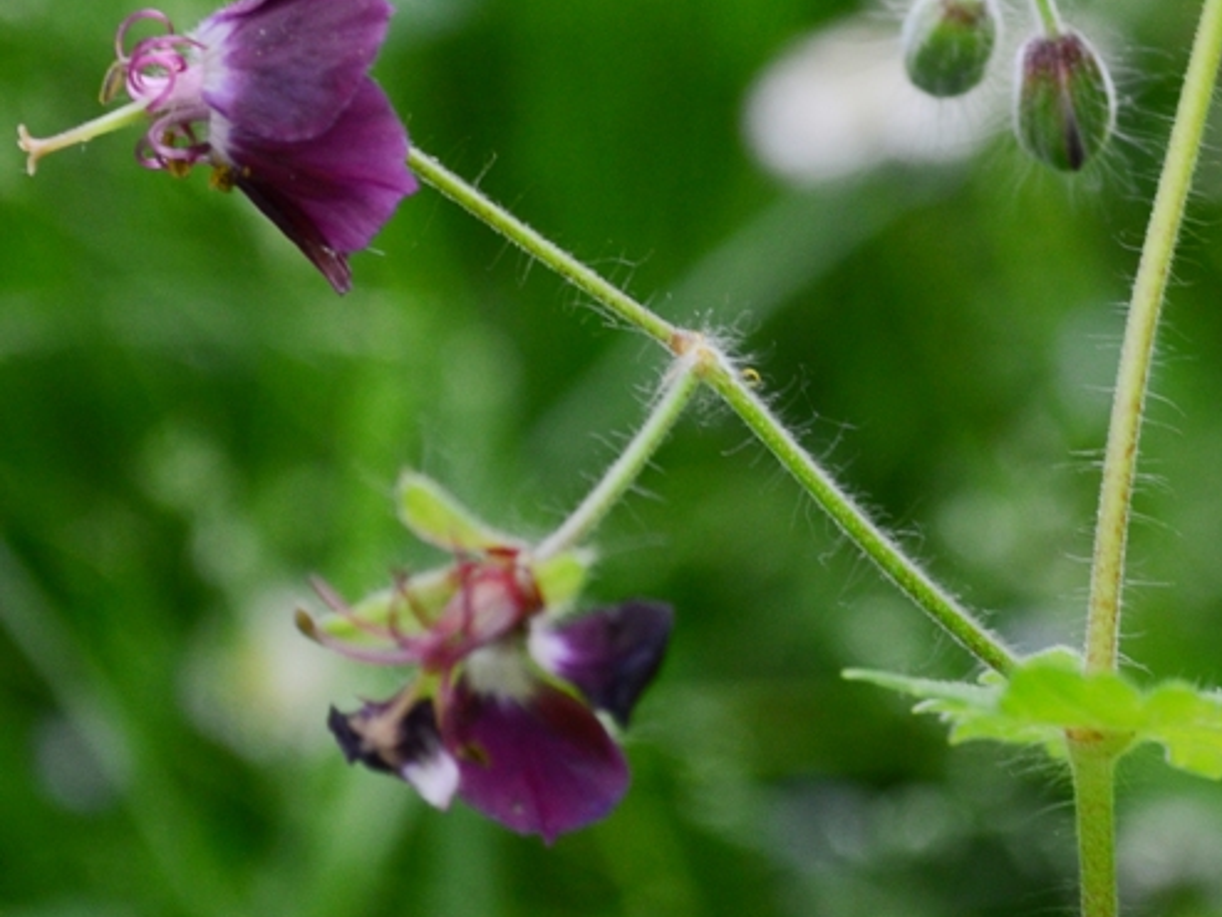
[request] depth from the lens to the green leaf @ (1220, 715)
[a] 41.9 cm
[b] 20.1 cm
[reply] b
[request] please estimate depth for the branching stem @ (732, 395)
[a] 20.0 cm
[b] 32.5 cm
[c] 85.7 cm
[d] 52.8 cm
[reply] a
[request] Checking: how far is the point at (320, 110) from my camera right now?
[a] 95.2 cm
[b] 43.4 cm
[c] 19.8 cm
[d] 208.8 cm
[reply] c
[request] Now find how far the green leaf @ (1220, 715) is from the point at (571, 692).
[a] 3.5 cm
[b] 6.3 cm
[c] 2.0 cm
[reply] a
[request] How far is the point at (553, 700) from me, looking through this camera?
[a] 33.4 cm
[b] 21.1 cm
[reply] b
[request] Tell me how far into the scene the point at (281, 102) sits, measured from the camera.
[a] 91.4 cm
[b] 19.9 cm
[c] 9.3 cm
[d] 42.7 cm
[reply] b
